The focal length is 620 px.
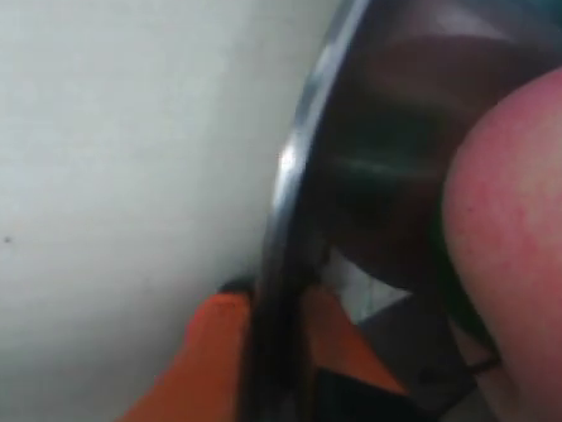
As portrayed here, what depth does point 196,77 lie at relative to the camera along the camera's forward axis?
110 millimetres

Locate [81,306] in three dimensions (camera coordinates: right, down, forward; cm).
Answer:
(-3.7, 1.7, 11.5)

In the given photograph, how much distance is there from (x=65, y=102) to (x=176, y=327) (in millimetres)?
48

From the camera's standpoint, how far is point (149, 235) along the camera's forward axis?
116 mm

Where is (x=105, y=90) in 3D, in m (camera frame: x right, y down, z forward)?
(-0.030, -0.021, 0.105)

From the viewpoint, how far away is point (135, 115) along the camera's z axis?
0.108m

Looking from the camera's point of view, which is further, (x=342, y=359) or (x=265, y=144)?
(x=265, y=144)

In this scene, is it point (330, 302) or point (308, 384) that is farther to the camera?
point (330, 302)

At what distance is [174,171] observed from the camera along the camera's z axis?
4.48 inches

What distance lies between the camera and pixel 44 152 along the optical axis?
104 millimetres

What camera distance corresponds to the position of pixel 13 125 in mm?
101

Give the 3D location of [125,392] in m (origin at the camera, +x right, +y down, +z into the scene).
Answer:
(-0.030, 0.035, 0.124)

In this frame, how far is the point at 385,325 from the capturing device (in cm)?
12.6

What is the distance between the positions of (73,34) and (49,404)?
0.223 feet

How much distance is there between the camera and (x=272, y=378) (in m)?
0.103

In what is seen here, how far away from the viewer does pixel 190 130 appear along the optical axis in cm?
11.3

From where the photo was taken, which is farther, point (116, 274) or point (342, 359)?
point (116, 274)

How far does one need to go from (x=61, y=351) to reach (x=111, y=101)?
0.047m

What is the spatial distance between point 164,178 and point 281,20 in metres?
0.036

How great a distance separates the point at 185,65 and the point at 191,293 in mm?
44
